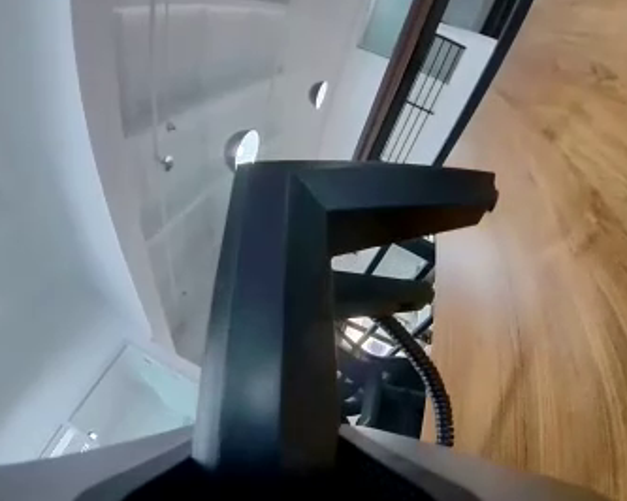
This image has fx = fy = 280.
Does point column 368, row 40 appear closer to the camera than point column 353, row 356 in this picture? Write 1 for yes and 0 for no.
0
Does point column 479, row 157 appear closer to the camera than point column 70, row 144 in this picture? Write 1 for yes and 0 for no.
1
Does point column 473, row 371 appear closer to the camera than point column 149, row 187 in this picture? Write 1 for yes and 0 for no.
1
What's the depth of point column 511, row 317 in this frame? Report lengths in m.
0.243 m
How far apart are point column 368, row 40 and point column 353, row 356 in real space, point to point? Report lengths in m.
6.553 m
